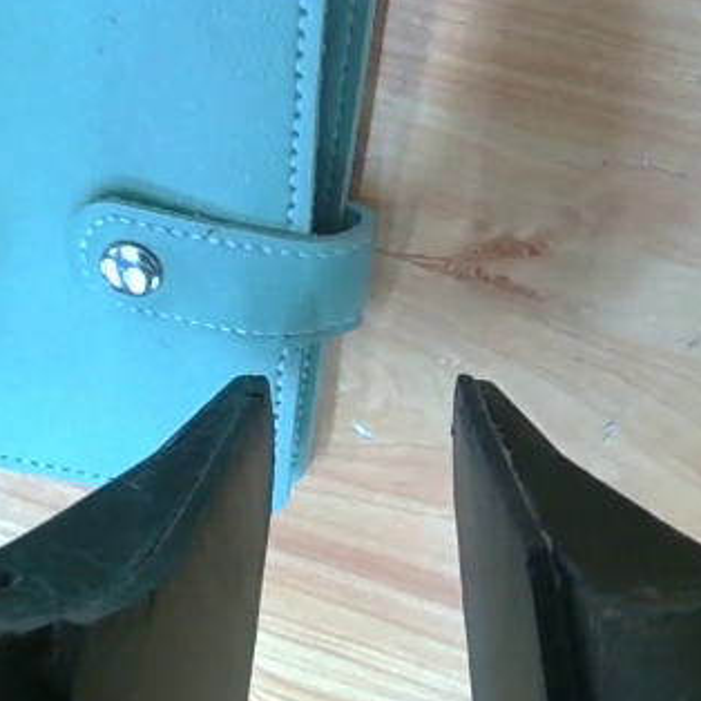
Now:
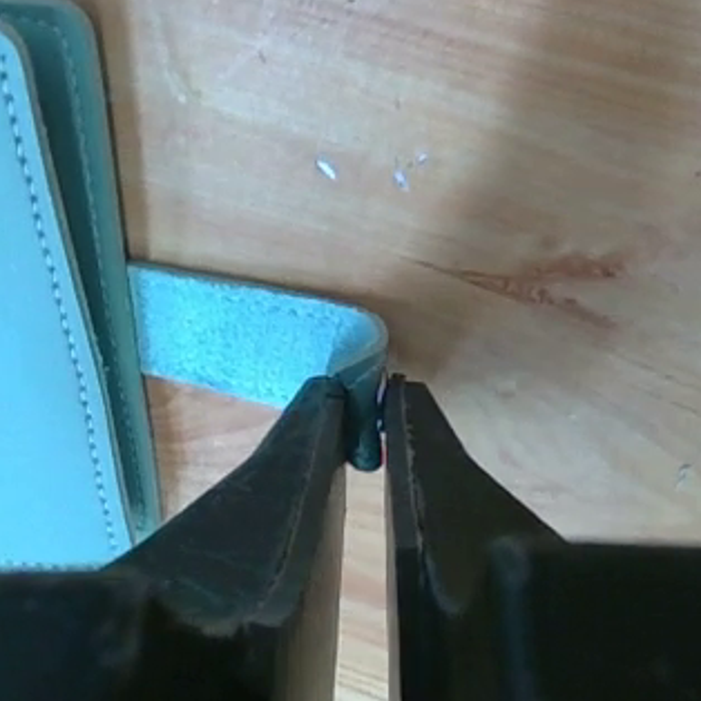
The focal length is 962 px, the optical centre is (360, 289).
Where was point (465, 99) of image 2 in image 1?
[403, 102]
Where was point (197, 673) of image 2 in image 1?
on the gripper
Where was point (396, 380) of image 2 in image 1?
moved
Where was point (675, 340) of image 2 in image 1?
[594, 309]
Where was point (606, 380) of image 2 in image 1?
[537, 348]
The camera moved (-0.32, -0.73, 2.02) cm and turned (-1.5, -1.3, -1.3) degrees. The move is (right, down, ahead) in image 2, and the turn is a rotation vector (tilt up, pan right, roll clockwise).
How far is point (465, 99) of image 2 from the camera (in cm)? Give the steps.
Same point in image 1: (403, 102)
Lens distortion: small
Without the rotation = (403, 102) rotated by (1.5, 1.3, 1.3) degrees = (430, 77)
Parallax in x = 430 - 465 = -35 px
Pixels from centre = 430 - 360 = 70 px
Depth = (focal length * move right - pixels from centre * move ahead) / parallax = (962 * (-0.32) - 70 * 2.02) / (-35) = (-307.84 - 141.4) / (-35) = -449.24 / (-35) = 12.8 cm
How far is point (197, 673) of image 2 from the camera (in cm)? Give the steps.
Same point in image 1: it moves with the camera, so can't triangulate
Depth by eye ≈ 4.6 cm
